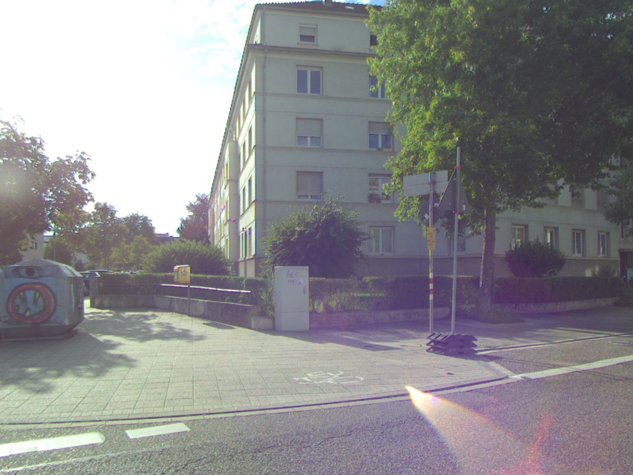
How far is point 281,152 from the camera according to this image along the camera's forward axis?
96.3 ft

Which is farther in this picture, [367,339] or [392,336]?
[392,336]

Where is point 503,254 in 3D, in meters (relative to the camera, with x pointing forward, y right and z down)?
(23.84, 8.47, 0.74)

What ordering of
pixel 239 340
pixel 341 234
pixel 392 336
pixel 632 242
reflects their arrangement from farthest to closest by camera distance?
pixel 632 242 → pixel 341 234 → pixel 392 336 → pixel 239 340

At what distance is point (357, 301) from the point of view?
14.0 m

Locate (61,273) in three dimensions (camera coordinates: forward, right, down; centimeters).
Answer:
(997, -523, 71)

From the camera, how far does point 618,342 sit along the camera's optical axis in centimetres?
995

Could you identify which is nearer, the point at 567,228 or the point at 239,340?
the point at 239,340

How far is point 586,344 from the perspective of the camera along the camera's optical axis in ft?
31.4

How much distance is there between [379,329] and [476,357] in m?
4.11

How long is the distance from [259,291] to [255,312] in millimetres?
516

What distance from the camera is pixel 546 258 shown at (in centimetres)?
2267

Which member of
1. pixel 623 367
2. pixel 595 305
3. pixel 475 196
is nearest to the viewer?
pixel 623 367

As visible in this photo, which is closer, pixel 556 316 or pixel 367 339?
pixel 367 339

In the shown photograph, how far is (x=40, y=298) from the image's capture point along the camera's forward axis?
982 centimetres

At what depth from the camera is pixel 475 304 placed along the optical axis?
15256 millimetres

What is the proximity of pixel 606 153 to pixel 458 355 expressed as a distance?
8.45 meters

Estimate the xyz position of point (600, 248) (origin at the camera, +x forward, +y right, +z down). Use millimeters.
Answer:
(36511, 19445, 742)

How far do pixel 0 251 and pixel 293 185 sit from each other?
1555 centimetres

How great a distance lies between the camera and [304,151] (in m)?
29.7

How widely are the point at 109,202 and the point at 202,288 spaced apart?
38.6 metres

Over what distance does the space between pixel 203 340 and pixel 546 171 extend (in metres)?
10.1

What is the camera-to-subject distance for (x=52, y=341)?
885cm
